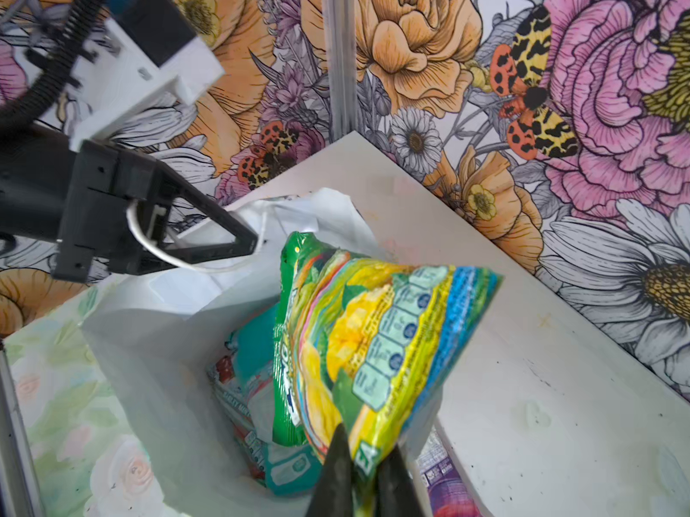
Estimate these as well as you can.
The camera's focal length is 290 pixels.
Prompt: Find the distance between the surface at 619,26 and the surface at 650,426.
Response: 44.5 centimeters

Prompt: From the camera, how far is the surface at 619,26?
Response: 26.4 centimeters

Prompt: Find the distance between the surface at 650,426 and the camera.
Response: 34.9 centimeters

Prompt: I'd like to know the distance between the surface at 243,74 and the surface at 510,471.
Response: 66.5 centimeters

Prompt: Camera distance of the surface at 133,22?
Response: 16.3 centimeters

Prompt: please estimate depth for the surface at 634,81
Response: 27.1 centimeters

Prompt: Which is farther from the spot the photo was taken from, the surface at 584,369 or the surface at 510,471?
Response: The surface at 584,369

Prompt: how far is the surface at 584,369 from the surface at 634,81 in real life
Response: 33.8 centimeters

